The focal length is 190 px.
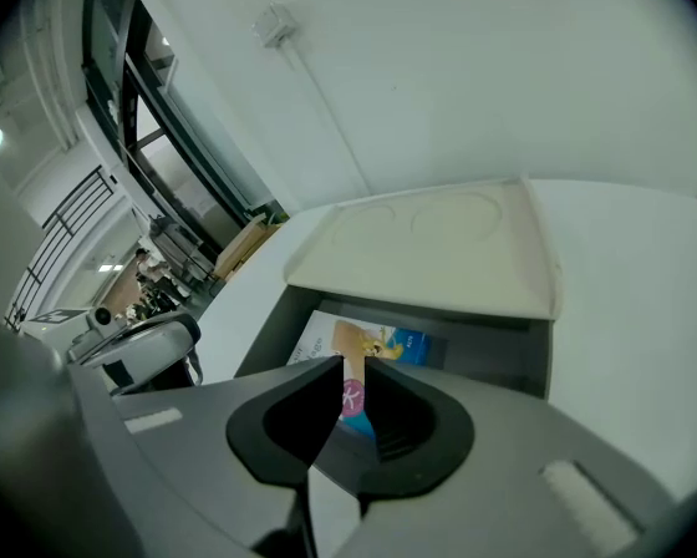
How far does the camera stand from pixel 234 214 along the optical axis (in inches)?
55.06

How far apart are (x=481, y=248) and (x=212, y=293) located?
348.5 centimetres

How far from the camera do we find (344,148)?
439 millimetres

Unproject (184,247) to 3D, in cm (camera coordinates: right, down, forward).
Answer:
(-250.9, -44.9, 230.0)

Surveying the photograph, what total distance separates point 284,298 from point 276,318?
0.025m

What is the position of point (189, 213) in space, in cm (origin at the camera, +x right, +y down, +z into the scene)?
(-244.0, -96.6, 225.4)

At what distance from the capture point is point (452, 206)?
0.160m

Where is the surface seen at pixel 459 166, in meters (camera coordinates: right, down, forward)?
(0.259, -0.257, 0.350)

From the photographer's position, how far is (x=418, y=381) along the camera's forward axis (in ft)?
0.255

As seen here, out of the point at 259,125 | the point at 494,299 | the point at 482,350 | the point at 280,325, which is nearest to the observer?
the point at 494,299

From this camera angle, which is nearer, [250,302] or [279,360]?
[279,360]

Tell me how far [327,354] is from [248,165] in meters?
1.402

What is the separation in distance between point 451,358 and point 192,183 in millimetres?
3413

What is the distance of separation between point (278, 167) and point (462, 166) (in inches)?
22.56

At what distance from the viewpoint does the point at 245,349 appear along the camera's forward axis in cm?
18.9

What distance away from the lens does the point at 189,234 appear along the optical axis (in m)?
2.420

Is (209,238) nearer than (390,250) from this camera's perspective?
No

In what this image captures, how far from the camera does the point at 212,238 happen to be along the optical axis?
2.609 meters

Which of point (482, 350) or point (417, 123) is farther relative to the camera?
point (417, 123)

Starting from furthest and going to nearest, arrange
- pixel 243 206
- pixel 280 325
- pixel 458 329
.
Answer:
pixel 243 206 > pixel 280 325 > pixel 458 329

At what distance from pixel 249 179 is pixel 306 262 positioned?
54.79 inches

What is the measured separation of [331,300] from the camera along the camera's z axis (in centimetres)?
24.3

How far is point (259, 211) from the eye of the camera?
57.86 inches
